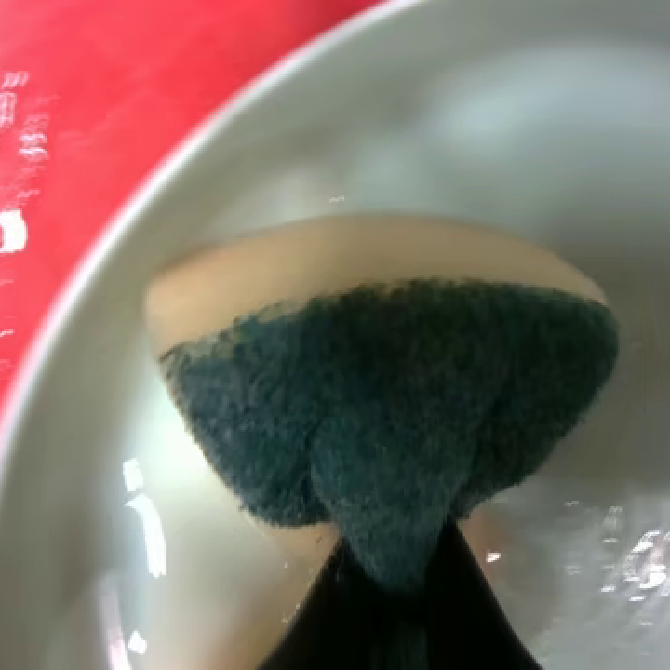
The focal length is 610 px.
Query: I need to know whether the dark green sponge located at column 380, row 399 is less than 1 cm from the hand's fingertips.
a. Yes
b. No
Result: b
